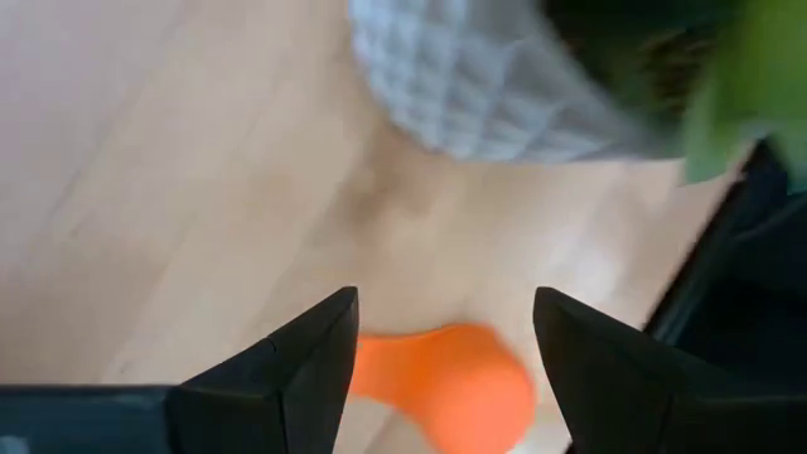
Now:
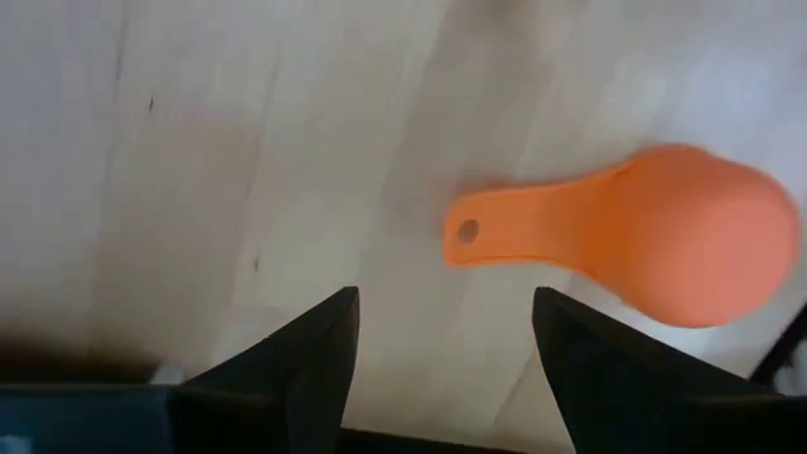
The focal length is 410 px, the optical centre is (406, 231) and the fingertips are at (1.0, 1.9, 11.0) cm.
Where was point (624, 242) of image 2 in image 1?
[426, 393]
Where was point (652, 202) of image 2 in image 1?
[446, 365]
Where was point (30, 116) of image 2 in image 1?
out of view
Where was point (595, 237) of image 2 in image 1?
[411, 385]
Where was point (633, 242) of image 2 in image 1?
[432, 394]
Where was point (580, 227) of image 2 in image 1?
[402, 375]
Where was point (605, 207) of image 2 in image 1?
[420, 362]
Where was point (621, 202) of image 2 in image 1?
[429, 360]
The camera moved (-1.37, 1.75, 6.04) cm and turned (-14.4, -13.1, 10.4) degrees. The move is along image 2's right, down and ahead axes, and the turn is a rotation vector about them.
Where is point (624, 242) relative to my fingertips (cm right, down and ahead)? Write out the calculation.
Same point in image 1: (426, 393)
Lens distortion: small
Corrected for the turn = (426, 393) rotated by (14.4, 13.1, -10.4) degrees = (538, 273)
Shift in x = 538 - 624 = -86 px
Pixels from centre = 538 - 406 = 132 px
Depth = (focal length * move right - pixels from centre * move ahead) / shift = (410 * (-1.37) - 132 * 6.04) / (-86) = (-561.7 - 797.28) / (-86) = -1358.98 / (-86) = 15.8 cm
Right of the camera = (x - centre x) * depth / focal length = (624 - 406) * 15.8 / 410 = 8.4 cm
Down from the camera = (y - centre y) * depth / focal length = (242 - 231) * 15.8 / 410 = 0.4 cm
From the fingertips = (right, down, depth) - fingertips = (8.4, 0.4, 15.8) - (1.0, 1.9, 11.0) = (7.4, -1.5, 4.8) cm
Would closing now pinch that exact spot? no
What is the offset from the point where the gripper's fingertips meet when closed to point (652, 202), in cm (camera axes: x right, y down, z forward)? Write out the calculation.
Same point in image 1: (446, 365)
Lens distortion: small
Corrected for the turn = (446, 365) rotated by (14.4, 13.1, -10.4) degrees = (555, 244)
Shift in x = 555 - 652 = -97 px
Pixels from centre = 555 - 406 = 149 px
Depth = (focal length * move right - pixels from centre * move ahead) / shift = (410 * (-1.37) - 149 * 6.04) / (-97) = (-561.7 - 899.96) / (-97) = -1461.66 / (-97) = 15.1 cm
Right of the camera = (x - centre x) * depth / focal length = (652 - 406) * 15.1 / 410 = 9.1 cm
Down from the camera = (y - centre y) * depth / focal length = (202 - 231) * 15.1 / 410 = -1.1 cm
From the fingertips = (right, down, depth) - fingertips = (9.1, -1.1, 15.1) - (1.0, 1.9, 11.0) = (8.1, -3.0, 4.1) cm
Would closing now pinch that exact spot? no
